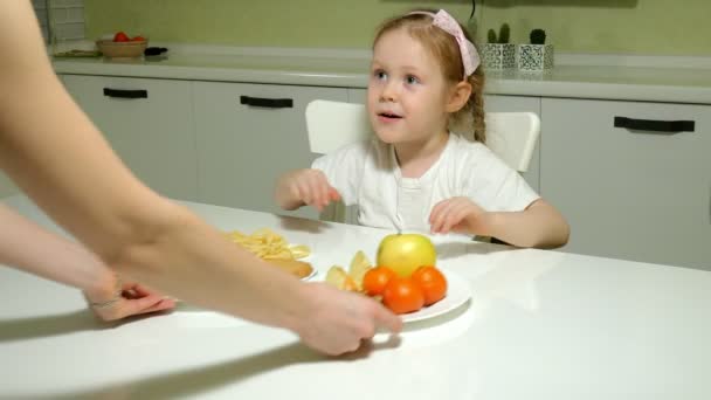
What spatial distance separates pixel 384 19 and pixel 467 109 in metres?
1.56

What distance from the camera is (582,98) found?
105 inches

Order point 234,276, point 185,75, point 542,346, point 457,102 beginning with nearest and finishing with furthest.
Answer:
point 234,276 → point 542,346 → point 457,102 → point 185,75

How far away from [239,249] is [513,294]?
52cm

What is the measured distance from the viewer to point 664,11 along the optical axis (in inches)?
117

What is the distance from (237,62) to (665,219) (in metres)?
1.69

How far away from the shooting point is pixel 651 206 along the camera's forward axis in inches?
104

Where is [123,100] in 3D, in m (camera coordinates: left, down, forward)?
(0.91, -0.39, 3.57)

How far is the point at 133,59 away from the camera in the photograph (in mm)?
3691

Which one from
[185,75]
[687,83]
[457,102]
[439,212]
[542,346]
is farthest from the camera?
[185,75]

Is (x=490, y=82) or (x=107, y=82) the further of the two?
(x=107, y=82)

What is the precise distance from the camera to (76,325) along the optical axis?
47.9 inches

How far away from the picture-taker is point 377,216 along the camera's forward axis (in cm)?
192

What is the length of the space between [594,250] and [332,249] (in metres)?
1.47

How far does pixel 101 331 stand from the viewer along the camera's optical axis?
1193 millimetres

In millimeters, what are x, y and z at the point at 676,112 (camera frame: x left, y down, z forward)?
(-900, -244, 2543)

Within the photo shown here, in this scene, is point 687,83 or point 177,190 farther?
point 177,190

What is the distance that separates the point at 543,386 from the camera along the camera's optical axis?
100cm

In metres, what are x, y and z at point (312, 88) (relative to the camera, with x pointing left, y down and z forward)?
(0.15, -0.38, 3.09)

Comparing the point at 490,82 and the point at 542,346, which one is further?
the point at 490,82

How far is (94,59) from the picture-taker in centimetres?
374

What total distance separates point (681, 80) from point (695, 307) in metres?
1.57

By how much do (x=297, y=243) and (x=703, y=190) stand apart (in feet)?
4.85
